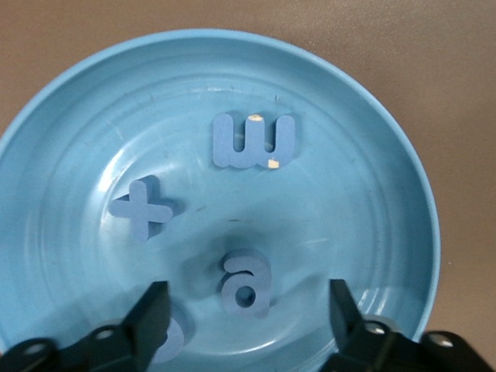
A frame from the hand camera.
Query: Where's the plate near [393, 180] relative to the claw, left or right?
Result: Right
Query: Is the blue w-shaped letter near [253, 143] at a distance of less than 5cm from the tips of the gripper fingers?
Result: No
